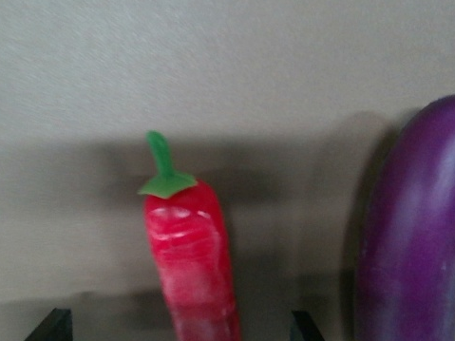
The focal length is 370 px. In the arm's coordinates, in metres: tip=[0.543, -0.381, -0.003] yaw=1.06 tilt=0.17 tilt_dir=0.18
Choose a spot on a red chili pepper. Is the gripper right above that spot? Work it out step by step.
Red chili pepper: pixel (194, 269)
Spot straight below the gripper: (182, 318)
Gap right in the image ≈ 0.005 m
Gap up in the image ≈ 0.032 m
Image right, in the arm's axes = (cos(yaw), sin(yaw)) = (cos(1.06), sin(1.06)) = (0.489, 0.872)
Image up, in the arm's axes = (-sin(yaw), cos(yaw)) = (-0.872, 0.489)
Move = gap right * image right + gap up * image up = 0.005 * (0.489, 0.872) + 0.032 * (-0.872, 0.489) = (-0.025, 0.020) m
Goal = tip + move = (0.543, -0.381) + (-0.025, 0.020) = (0.518, -0.361) m
Length of the move = sqrt((-0.025)^2 + 0.020^2) = 0.032 m
Lined up (within 0.02 m)? 0.032 >= 0.02, so no
